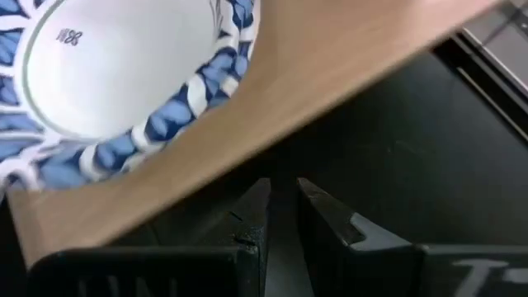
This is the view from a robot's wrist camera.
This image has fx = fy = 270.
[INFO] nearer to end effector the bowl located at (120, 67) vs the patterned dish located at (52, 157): The patterned dish.
